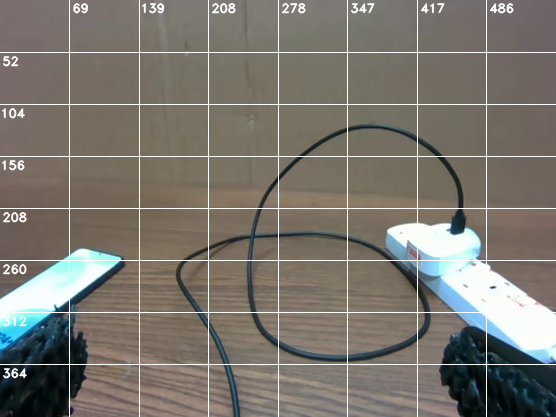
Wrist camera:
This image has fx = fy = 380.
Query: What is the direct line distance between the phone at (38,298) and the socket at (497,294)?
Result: approx. 45 cm
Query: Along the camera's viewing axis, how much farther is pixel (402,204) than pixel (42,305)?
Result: approx. 21 cm
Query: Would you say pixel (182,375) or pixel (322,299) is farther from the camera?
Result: pixel (322,299)
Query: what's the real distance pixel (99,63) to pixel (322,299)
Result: approx. 53 cm
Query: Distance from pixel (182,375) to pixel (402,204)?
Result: approx. 41 cm
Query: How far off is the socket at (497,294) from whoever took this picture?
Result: approx. 35 cm
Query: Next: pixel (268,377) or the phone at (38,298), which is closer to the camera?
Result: pixel (268,377)
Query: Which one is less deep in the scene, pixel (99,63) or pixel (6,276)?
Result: pixel (6,276)
